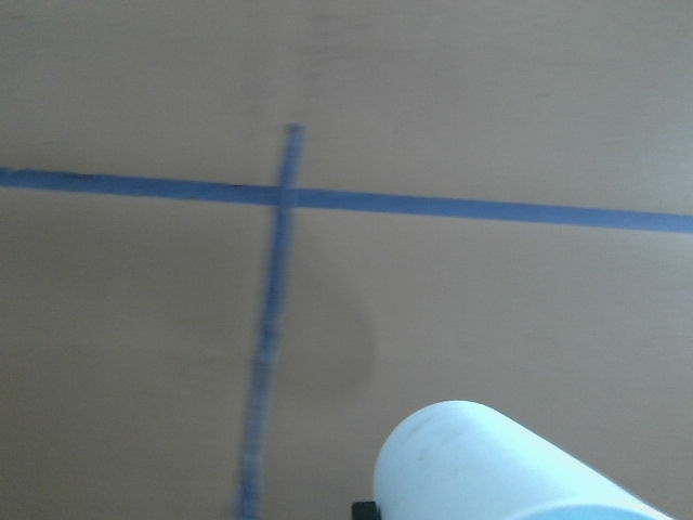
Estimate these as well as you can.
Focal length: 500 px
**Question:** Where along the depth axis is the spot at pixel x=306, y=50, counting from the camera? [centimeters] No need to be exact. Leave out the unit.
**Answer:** 26

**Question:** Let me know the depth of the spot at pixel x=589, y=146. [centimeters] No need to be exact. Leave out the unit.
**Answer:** 27

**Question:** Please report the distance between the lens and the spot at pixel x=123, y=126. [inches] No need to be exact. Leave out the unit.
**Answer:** 10

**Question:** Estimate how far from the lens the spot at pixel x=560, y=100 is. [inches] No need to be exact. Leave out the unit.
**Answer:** 11

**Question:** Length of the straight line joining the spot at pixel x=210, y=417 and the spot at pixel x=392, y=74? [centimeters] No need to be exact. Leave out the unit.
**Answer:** 20

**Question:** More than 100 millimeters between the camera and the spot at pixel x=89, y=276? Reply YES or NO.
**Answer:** YES

